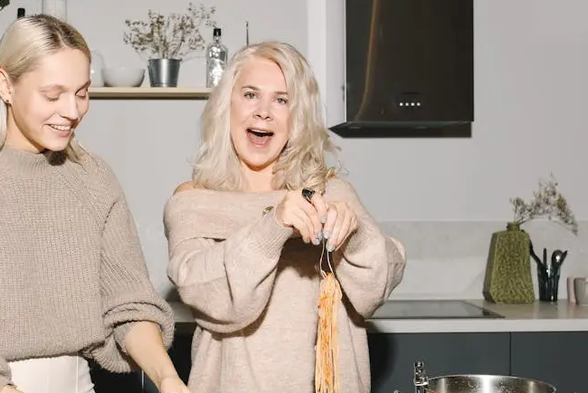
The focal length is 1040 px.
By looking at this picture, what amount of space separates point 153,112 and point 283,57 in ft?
5.26

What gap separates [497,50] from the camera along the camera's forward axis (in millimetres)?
4100

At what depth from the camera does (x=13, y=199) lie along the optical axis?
2063 mm

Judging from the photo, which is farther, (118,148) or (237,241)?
(118,148)

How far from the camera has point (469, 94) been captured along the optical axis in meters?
3.67

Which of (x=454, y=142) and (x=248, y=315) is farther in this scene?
(x=454, y=142)

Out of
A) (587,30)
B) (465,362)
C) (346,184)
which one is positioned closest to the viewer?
(346,184)

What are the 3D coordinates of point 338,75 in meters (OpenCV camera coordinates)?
(0.16, -0.43, 3.79)

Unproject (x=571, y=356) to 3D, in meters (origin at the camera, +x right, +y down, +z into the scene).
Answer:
(0.92, 0.53, 3.55)

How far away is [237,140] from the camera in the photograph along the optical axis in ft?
8.09

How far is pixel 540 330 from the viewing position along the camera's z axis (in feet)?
11.6

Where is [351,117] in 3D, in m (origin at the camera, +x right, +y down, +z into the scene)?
(0.20, -0.27, 3.64)

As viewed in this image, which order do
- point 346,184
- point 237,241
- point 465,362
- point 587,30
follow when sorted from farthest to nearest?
point 587,30 > point 465,362 > point 346,184 > point 237,241

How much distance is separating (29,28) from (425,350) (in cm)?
197

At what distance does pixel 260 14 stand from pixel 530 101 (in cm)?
110

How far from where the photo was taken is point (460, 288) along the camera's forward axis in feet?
13.5

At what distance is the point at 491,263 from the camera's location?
4049 millimetres

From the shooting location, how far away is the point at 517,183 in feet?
13.6

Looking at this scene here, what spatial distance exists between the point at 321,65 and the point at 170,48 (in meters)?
0.58

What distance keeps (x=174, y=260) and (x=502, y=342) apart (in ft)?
5.28

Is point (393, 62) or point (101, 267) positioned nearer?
point (101, 267)

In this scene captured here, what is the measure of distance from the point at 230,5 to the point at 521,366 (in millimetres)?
1684

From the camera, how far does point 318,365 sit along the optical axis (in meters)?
2.15
